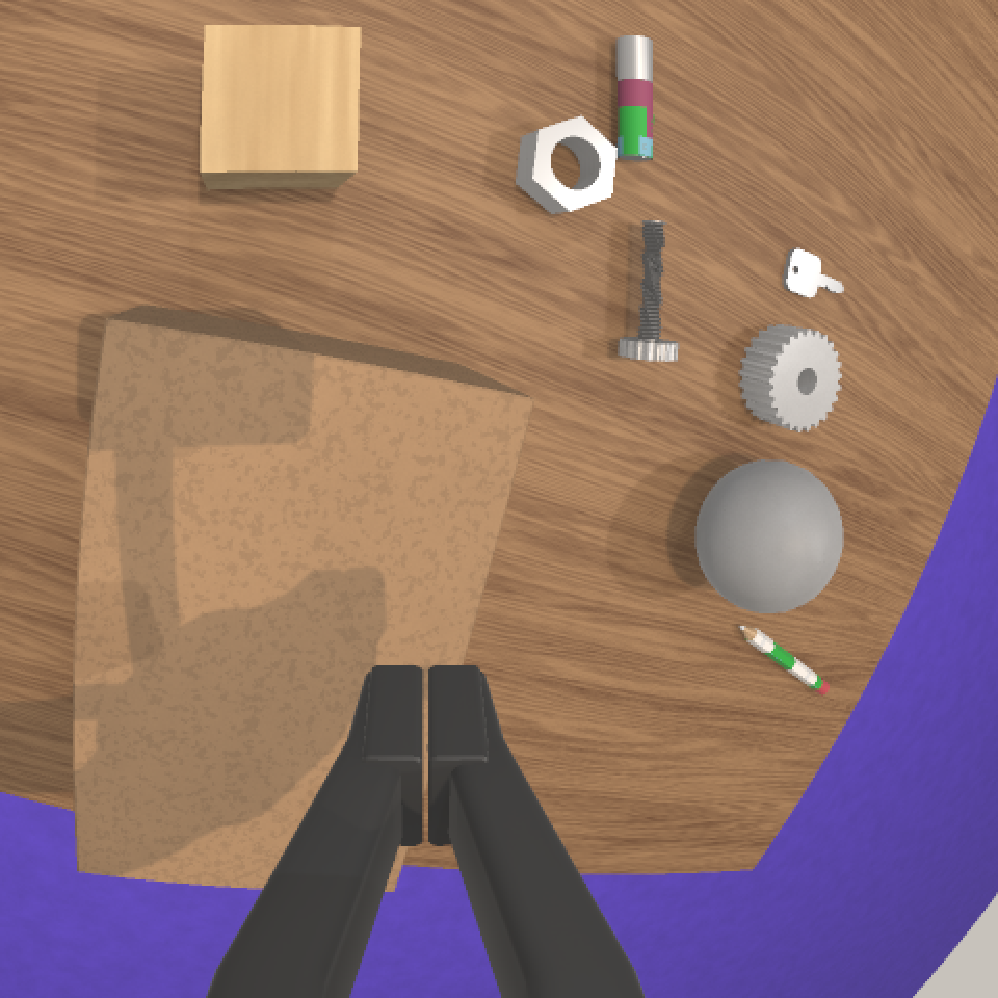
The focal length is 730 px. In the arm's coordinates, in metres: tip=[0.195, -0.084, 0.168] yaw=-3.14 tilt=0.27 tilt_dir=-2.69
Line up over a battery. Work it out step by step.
Battery: at (635, 98)
Going straight down, the gripper lands at: (360, 563)
Offset right in the picture: about 0.117 m
Offset up in the picture: about 0.149 m
Picture right, in the arm's axes = (cos(yaw), sin(yaw)) = (cos(-3.14), sin(-3.14)) = (-1.000, -0.002)
Picture up, in the arm's axes = (-sin(yaw), cos(yaw)) = (0.002, -1.000)
Move = offset right * picture right + offset up * picture up = 0.117 * (-1.000, -0.002) + 0.149 * (0.002, -1.000) = (-0.117, -0.149) m
Goal = tip + move = (0.195, -0.084) + (-0.117, -0.149) = (0.078, -0.233) m
Distance to move = sqrt((-0.117)^2 + (-0.149)^2) = 0.189 m
Lined up already (within 0.02 m)? 0.189 >= 0.02, so no
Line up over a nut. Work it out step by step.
Nut: at (589, 161)
Going straight down, the gripper lands at: (360, 563)
Offset right in the picture: about 0.100 m
Offset up in the picture: about 0.123 m
Picture right, in the arm's axes = (cos(yaw), sin(yaw)) = (cos(-3.14), sin(-3.14)) = (-1.000, -0.002)
Picture up, in the arm's axes = (-sin(yaw), cos(yaw)) = (0.002, -1.000)
Move = offset right * picture right + offset up * picture up = 0.100 * (-1.000, -0.002) + 0.123 * (0.002, -1.000) = (-0.100, -0.123) m
Goal = tip + move = (0.195, -0.084) + (-0.100, -0.123) = (0.095, -0.207) m
Distance to move = sqrt((-0.100)^2 + (-0.123)^2) = 0.159 m
Lined up already (within 0.02 m)? 0.159 >= 0.02, so no
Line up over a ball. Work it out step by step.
Ball: at (768, 537)
Going straight down, the gripper lands at: (360, 563)
Offset right in the picture: about 0.162 m
Offset up in the picture: about -0.017 m, ignoring height (the point only appears above the landing spot because of the viewpoint)
Picture right, in the arm's axes = (cos(yaw), sin(yaw)) = (cos(-3.14), sin(-3.14)) = (-1.000, -0.002)
Picture up, in the arm's axes = (-sin(yaw), cos(yaw)) = (0.002, -1.000)
Move = offset right * picture right + offset up * picture up = 0.162 * (-1.000, -0.002) + (-0.017) * (0.002, -1.000) = (-0.162, 0.017) m
Goal = tip + move = (0.195, -0.084) + (-0.162, 0.017) = (0.033, -0.067) m
Distance to move = sqrt((-0.162)^2 + 0.017^2) = 0.163 m
Lined up already (within 0.02 m)? 0.163 >= 0.02, so no
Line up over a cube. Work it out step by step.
Cube: at (279, 107)
Going straight down, the gripper lands at: (360, 563)
Offset right in the picture: about -0.017 m
Offset up in the picture: about 0.129 m
Picture right, in the arm's axes = (cos(yaw), sin(yaw)) = (cos(-3.14), sin(-3.14)) = (-1.000, -0.002)
Picture up, in the arm's axes = (-sin(yaw), cos(yaw)) = (0.002, -1.000)
Move = offset right * picture right + offset up * picture up = -0.017 * (-1.000, -0.002) + 0.129 * (0.002, -1.000) = (0.017, -0.129) m
Goal = tip + move = (0.195, -0.084) + (0.017, -0.129) = (0.212, -0.213) m
Distance to move = sqrt(0.017^2 + (-0.129)^2) = 0.130 m
Lined up already (within 0.02 m)? 0.130 >= 0.02, so no
